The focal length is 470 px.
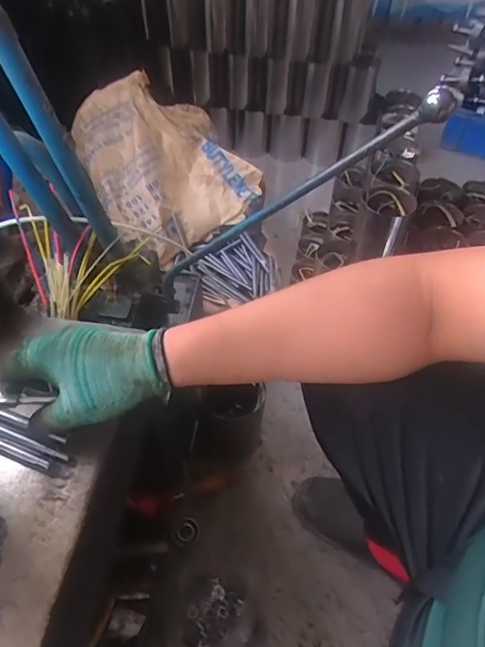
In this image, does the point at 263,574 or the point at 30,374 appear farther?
the point at 263,574

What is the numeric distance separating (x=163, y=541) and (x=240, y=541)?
128mm

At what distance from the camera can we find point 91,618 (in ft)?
2.20

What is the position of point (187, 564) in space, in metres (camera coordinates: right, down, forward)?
(-0.088, 0.385, 0.754)

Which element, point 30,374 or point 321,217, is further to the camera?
point 321,217

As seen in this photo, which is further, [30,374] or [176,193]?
[176,193]

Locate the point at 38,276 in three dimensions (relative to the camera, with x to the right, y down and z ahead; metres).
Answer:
(-0.281, -0.065, 0.652)

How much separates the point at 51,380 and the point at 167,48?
4.681 feet

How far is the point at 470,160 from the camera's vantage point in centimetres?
152.7

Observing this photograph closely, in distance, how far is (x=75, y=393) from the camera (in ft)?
1.28

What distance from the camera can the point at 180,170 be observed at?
1.09m

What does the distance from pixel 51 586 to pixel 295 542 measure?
0.53 m

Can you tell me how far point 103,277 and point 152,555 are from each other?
0.44m

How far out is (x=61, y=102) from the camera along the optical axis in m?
1.39

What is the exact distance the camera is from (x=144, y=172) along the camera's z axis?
1.03m

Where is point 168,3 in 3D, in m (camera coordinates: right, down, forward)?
(-0.222, -0.957, 1.413)

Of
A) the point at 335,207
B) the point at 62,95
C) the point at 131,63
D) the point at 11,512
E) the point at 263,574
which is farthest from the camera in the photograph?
the point at 62,95

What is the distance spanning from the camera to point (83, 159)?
1099 mm

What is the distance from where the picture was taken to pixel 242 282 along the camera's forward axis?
108.0cm

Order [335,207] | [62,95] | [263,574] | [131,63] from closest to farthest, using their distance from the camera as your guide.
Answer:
[263,574] < [335,207] < [131,63] < [62,95]

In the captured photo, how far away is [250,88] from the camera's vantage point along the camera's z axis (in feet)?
5.07

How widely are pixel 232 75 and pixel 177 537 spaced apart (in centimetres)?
136.0

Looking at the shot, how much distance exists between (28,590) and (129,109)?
39.30 inches
